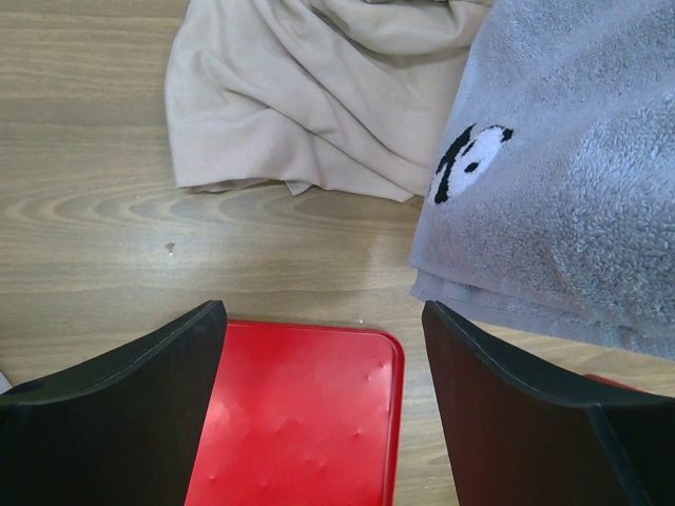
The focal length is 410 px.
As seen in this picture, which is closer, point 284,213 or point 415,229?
point 284,213

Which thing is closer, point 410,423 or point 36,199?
point 36,199

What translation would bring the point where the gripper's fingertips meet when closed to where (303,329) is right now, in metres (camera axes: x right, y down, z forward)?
(-0.022, 0.036, 0.170)

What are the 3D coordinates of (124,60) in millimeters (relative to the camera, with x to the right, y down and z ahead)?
(-157, -144, 298)

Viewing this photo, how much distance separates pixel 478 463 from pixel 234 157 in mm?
244

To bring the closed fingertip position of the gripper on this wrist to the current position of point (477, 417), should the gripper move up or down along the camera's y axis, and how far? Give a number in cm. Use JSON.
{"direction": "down", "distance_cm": 1.8}

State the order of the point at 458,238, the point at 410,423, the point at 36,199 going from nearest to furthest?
the point at 458,238 → the point at 36,199 → the point at 410,423

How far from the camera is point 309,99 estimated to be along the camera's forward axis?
29.8 cm

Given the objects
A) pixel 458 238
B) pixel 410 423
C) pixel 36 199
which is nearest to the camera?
pixel 458 238

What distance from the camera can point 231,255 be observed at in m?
0.312

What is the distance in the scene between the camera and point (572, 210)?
0.108m

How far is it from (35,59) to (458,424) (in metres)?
0.354

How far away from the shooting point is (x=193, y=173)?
0.910ft

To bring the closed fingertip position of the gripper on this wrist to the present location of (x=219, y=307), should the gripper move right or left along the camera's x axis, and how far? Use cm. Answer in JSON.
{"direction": "left", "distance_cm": 3.6}

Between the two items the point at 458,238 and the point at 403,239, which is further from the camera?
the point at 403,239

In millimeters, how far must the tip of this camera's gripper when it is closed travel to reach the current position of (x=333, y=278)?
178

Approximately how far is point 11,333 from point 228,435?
167 mm

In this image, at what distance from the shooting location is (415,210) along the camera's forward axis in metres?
0.341

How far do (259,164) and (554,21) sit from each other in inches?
7.40

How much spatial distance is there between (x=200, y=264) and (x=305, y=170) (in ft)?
0.343

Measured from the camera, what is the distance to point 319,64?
295 mm

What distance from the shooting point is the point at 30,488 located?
6.0 cm

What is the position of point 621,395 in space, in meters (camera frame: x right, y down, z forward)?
(0.045, 0.022, 0.065)

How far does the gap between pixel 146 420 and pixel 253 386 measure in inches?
9.13

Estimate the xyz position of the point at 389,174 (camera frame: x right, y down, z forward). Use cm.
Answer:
(3.9, -6.5, 32.3)

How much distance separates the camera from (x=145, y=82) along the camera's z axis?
300mm

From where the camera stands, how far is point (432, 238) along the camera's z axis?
0.222 meters
